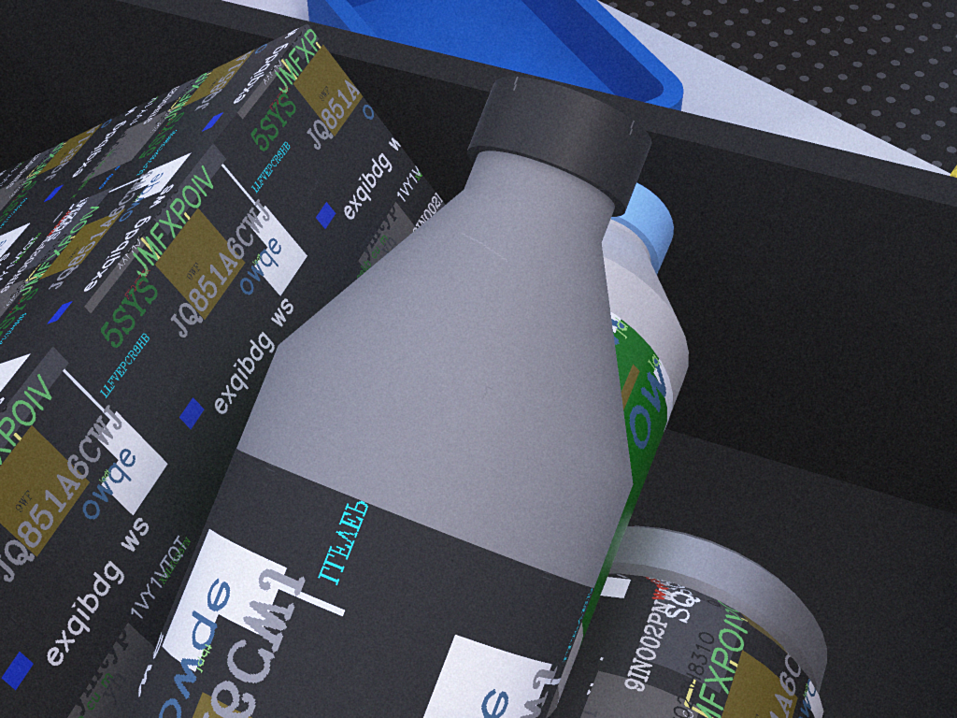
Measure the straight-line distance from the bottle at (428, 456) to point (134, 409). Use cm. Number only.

10.9

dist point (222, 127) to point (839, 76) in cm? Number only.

159.3

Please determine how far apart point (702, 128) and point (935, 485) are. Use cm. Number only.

13.8

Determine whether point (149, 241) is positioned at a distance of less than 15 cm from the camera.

no

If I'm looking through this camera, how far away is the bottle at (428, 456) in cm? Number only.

22.5

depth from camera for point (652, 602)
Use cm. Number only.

33.7

